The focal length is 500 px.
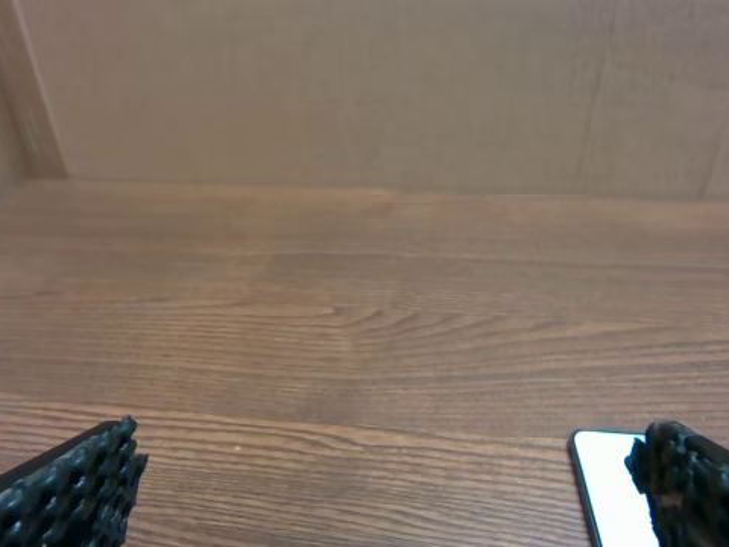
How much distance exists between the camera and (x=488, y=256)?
1.563 feet

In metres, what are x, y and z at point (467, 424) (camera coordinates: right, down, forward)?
(0.064, 0.094, 0.305)

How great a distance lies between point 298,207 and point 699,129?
0.46m

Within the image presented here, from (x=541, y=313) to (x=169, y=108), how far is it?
1.635 feet

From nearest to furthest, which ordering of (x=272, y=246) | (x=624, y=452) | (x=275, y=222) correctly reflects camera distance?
(x=624, y=452) < (x=272, y=246) < (x=275, y=222)

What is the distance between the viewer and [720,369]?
33.7 cm

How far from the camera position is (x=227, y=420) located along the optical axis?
0.32 meters

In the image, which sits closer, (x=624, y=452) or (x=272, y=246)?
(x=624, y=452)

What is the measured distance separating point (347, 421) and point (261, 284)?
7.06 inches

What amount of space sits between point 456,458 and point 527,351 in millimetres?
112

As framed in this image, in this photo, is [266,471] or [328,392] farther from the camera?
[328,392]

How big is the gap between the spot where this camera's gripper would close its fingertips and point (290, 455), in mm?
215

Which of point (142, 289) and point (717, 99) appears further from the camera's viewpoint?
point (717, 99)

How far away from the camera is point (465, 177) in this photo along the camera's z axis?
60.4 cm

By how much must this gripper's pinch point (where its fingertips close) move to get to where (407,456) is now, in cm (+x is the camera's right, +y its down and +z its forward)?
(2.4, 7.3, 19.3)

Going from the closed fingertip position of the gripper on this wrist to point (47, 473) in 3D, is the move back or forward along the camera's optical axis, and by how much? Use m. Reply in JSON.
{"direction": "back", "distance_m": 0.024}

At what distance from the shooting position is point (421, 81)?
0.55 metres

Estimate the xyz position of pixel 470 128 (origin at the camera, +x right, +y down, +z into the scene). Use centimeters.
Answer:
(12.3, -16.9, 57.3)

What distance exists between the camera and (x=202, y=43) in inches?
22.23

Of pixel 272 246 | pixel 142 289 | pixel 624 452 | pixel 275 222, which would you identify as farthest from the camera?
pixel 275 222

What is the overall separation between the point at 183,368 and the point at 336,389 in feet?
0.38

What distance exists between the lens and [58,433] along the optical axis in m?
0.31

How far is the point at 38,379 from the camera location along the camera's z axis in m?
0.35

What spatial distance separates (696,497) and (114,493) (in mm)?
95

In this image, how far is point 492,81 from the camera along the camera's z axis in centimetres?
54.4

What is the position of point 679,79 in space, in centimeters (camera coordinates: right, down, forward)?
(33.9, -20.8, 52.0)

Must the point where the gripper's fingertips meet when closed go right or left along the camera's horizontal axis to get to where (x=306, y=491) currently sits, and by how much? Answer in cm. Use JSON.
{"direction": "left", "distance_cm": 3.3}
